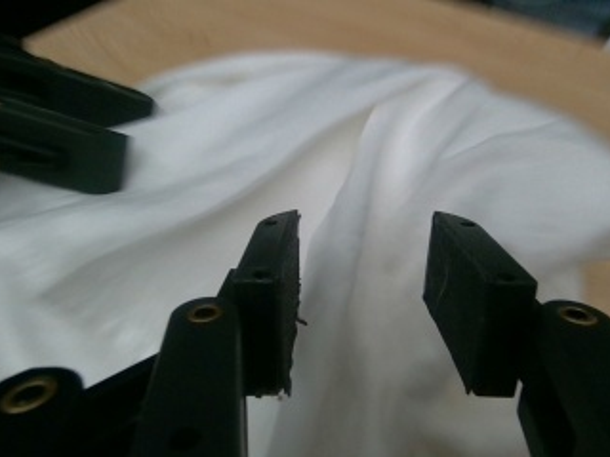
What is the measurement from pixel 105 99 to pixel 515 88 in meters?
0.292

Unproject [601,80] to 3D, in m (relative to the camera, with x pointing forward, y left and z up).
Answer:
(0.317, -0.236, 0.118)

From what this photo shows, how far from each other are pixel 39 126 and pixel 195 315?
0.369ft

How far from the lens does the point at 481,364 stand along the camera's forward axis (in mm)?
75

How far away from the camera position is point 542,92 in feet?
1.030

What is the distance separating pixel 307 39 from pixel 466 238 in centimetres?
35.0

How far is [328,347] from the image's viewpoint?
0.567 ft

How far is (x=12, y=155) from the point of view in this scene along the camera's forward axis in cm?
14.6

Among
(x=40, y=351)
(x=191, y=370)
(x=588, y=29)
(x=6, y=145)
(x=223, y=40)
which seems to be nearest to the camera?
(x=191, y=370)

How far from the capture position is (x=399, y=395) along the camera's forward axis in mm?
168

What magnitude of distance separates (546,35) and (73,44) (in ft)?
1.471

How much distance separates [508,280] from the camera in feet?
0.238

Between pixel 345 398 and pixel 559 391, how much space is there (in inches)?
4.75

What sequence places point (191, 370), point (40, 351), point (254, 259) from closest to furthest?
1. point (191, 370)
2. point (254, 259)
3. point (40, 351)

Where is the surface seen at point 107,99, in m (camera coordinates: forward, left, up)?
(0.184, 0.086, 0.056)

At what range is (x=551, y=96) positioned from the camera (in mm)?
310

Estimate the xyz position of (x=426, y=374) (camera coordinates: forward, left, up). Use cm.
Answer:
(17.1, -5.1, -6.1)

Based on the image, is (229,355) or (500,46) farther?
(500,46)

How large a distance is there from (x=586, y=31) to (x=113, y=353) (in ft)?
6.131

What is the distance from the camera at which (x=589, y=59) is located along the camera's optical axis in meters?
0.336

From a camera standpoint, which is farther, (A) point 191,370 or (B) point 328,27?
(B) point 328,27

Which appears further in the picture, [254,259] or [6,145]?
[6,145]

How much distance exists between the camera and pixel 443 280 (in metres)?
0.093
